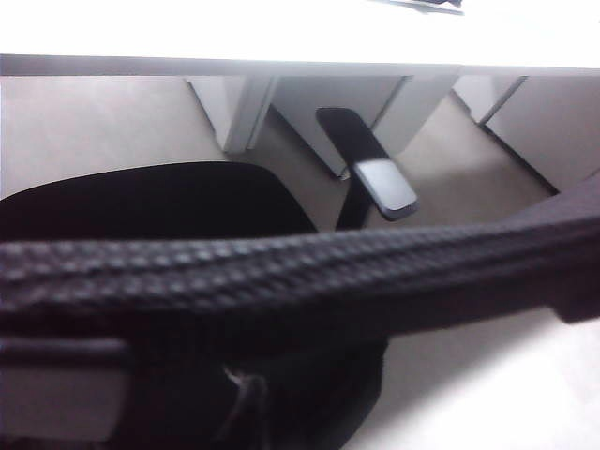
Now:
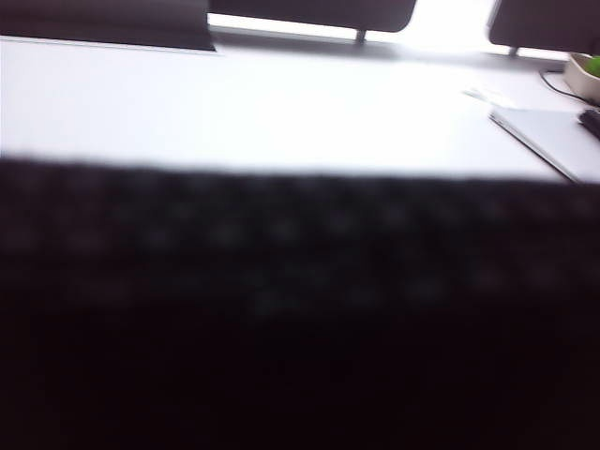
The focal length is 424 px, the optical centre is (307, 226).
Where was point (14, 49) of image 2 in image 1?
out of view
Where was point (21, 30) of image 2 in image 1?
out of view
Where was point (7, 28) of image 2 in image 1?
out of view
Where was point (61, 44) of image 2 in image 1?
out of view
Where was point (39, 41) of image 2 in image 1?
out of view
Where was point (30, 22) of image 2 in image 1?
out of view
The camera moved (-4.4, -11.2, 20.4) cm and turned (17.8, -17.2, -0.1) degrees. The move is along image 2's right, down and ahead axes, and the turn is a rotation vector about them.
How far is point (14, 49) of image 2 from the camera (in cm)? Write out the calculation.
Same point in image 1: out of view, so can't triangulate
Depth ≈ 56.2 cm
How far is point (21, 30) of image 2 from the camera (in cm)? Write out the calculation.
Same point in image 1: out of view, so can't triangulate
Depth ≈ 59.2 cm
